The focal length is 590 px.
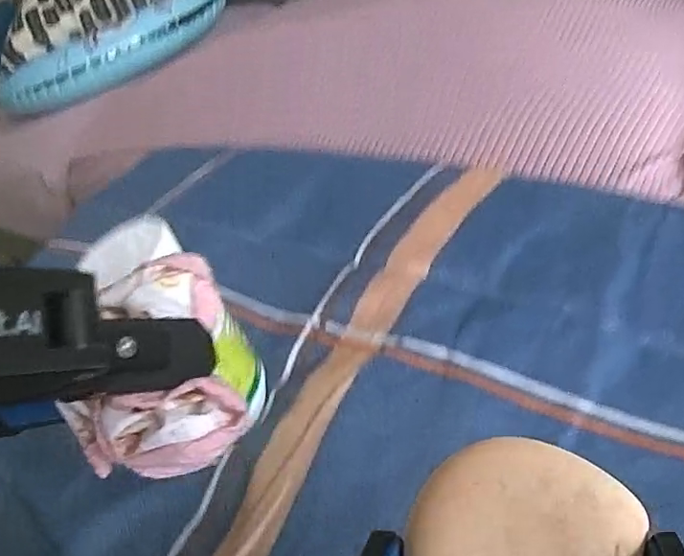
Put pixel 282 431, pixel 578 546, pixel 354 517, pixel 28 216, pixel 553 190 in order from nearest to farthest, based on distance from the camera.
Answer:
1. pixel 578 546
2. pixel 354 517
3. pixel 282 431
4. pixel 553 190
5. pixel 28 216

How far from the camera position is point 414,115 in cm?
46.3

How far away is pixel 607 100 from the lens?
0.428m

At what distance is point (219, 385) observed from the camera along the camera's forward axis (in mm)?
159

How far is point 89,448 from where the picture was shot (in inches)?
6.64

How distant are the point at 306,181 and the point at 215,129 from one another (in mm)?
210

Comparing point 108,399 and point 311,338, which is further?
point 311,338

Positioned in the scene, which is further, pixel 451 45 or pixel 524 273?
pixel 451 45

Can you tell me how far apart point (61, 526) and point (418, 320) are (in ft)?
0.685

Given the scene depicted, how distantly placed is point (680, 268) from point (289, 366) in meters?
0.198

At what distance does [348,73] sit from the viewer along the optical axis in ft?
1.844

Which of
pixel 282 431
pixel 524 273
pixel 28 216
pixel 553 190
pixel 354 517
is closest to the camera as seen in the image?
pixel 354 517

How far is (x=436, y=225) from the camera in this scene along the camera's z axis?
1.071 feet

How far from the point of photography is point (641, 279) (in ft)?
0.841

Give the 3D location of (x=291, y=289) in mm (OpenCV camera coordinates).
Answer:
(-28, 5, 325)

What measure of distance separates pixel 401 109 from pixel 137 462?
0.387 metres

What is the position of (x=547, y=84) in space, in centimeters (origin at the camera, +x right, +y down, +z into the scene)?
(15.9, -16.7, 45.5)

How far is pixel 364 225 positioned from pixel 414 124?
0.146 meters

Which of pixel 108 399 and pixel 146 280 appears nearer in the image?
pixel 108 399

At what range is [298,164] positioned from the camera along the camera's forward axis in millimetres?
437

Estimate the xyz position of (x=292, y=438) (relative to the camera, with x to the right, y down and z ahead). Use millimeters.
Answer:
(-23, 68, 252)

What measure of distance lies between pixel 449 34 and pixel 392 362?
0.437 meters

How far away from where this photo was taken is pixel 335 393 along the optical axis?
26.1 cm
